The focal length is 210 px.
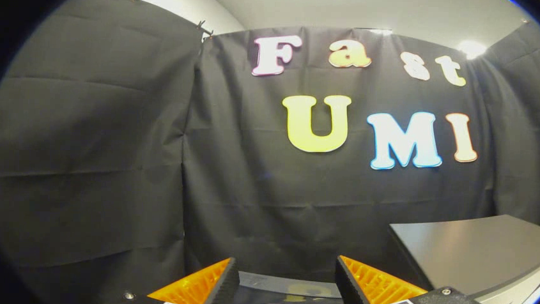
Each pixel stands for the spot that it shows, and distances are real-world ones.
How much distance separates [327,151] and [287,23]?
7.646ft

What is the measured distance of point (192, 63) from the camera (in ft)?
3.366

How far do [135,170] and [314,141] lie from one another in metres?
0.792

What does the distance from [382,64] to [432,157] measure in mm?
629

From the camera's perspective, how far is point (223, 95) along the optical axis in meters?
1.004

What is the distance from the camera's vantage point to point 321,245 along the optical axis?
846mm

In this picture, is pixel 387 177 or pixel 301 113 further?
pixel 301 113

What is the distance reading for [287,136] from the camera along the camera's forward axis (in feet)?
3.175

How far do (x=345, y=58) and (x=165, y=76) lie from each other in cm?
93.9

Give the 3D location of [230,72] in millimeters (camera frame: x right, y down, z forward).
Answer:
(-219, -491, 1038)

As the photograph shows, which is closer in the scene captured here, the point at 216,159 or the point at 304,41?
the point at 216,159

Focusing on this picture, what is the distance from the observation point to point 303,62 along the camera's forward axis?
1.039 metres

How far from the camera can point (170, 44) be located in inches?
35.12

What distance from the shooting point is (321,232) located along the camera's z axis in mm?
858

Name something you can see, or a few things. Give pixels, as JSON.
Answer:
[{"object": "grey tabletop", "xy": [471, 248]}]

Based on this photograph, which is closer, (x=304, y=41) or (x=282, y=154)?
(x=282, y=154)

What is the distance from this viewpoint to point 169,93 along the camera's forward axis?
2.927 ft

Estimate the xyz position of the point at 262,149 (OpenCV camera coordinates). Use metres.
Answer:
(-0.033, -0.016, 0.954)
